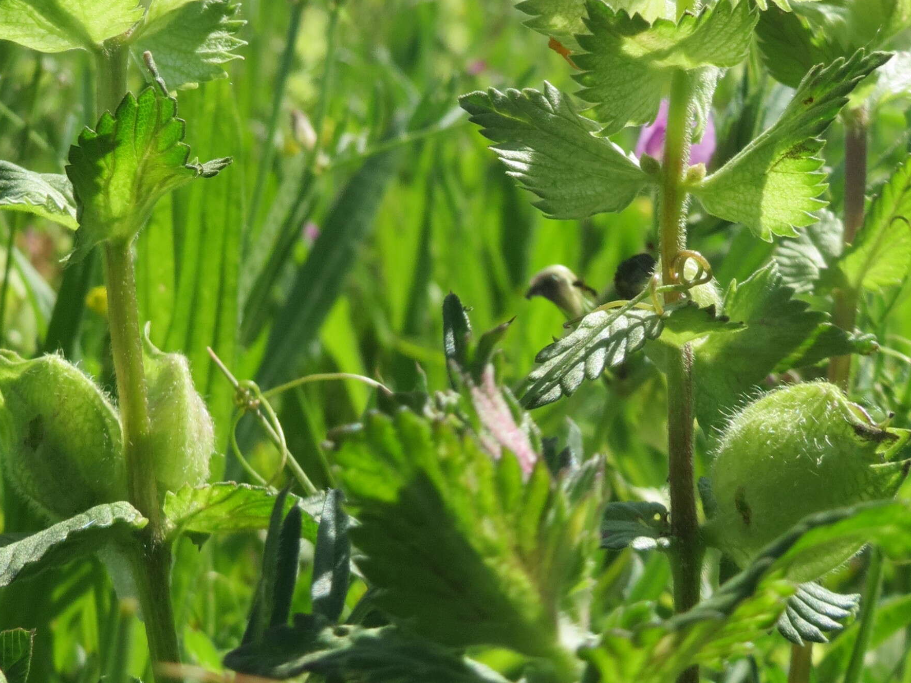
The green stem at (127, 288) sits 17 cm from the camera.
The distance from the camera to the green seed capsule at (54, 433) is 16 cm.
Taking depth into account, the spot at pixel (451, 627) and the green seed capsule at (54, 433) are 5 cm apart.
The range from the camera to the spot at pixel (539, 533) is 13 cm.
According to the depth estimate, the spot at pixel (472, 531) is 13 cm from the camera.
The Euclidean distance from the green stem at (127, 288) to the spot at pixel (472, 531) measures 5 cm.
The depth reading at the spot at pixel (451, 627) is 13 cm.
